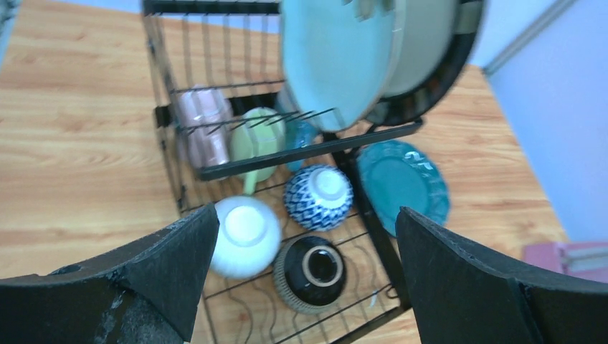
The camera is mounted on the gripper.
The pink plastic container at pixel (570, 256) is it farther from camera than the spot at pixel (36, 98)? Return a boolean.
True
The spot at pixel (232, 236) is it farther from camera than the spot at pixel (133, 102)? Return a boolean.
False
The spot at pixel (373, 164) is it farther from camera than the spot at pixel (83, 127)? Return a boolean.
True
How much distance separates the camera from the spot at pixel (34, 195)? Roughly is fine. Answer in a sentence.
The estimated depth of the spot at pixel (34, 195) from the camera is 16 inches.
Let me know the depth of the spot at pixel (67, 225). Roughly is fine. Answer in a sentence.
The camera is separated from the spot at pixel (67, 225) by 16 inches.
